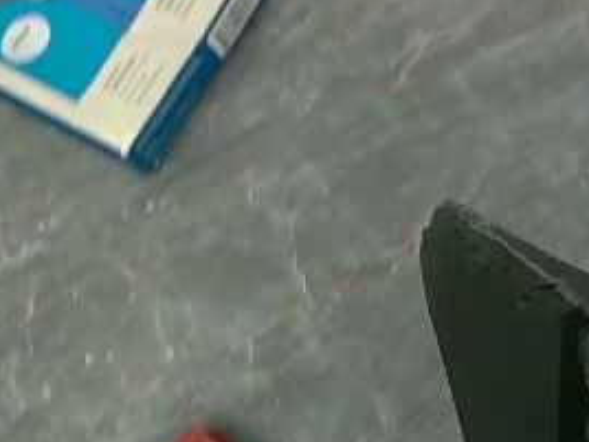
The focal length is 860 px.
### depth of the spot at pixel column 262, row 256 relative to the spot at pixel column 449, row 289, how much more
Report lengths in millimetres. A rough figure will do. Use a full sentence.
Seen from the camera, the spot at pixel column 262, row 256 lies further off than the spot at pixel column 449, row 289 by about 258 millimetres.

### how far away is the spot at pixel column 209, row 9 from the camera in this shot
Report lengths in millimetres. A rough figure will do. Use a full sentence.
The camera is separated from the spot at pixel column 209, row 9 by 410 millimetres.

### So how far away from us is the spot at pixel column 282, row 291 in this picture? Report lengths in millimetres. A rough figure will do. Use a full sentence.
The spot at pixel column 282, row 291 sits 392 millimetres from the camera.

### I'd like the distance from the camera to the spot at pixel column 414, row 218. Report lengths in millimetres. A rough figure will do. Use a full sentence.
Along the camera's viewing axis, the spot at pixel column 414, row 218 is 387 millimetres out.

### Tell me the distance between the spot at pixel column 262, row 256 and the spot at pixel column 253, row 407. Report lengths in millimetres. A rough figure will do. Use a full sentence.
From the spot at pixel column 262, row 256 to the spot at pixel column 253, row 407 it is 66 millimetres.

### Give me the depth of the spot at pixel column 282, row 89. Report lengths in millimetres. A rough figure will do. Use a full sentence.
The camera sees the spot at pixel column 282, row 89 at a depth of 422 millimetres.

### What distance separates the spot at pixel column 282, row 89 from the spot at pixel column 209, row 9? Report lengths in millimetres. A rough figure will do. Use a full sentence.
The real-world distance between the spot at pixel column 282, row 89 and the spot at pixel column 209, row 9 is approximately 53 millimetres.

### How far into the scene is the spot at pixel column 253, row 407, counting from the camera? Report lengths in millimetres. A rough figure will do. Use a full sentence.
In camera coordinates, the spot at pixel column 253, row 407 has a depth of 380 millimetres.

